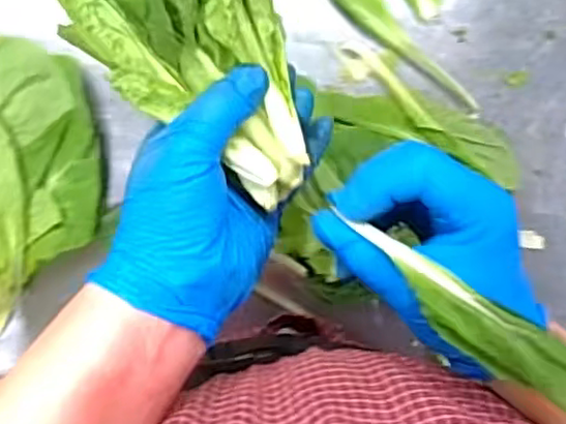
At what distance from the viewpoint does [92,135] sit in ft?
1.554

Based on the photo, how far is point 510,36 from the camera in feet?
1.636

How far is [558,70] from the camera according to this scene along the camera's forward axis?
50.2 centimetres

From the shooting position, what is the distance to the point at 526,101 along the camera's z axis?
50.6cm

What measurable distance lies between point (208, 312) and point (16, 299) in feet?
0.675

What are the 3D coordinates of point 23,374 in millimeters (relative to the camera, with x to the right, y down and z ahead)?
(-115, 72, 314)

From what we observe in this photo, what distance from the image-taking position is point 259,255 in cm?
35.6

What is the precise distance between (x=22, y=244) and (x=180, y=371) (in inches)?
7.69

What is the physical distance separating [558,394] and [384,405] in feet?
0.245

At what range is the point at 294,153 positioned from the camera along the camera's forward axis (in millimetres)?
349

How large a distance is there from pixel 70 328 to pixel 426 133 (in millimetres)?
274

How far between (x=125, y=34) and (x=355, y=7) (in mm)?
193

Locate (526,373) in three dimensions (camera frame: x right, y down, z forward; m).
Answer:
(0.101, 0.067, 0.283)

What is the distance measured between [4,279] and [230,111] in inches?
9.05

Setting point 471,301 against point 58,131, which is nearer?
point 471,301

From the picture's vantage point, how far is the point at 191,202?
0.325 m

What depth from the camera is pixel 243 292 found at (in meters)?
0.348

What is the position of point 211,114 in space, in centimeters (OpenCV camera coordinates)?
(-3.3, -4.6, 33.0)

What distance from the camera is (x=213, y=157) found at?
12.94 inches
